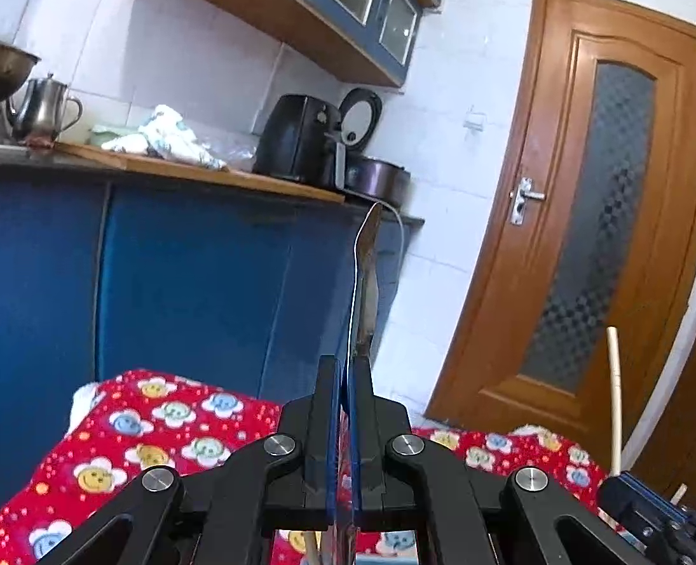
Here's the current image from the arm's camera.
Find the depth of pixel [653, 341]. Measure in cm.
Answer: About 112.6 cm
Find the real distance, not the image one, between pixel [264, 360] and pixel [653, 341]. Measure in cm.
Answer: About 135.5 cm
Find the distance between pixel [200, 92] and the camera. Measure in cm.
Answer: About 105.2 cm
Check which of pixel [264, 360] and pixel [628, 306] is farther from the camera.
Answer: Pixel [628, 306]
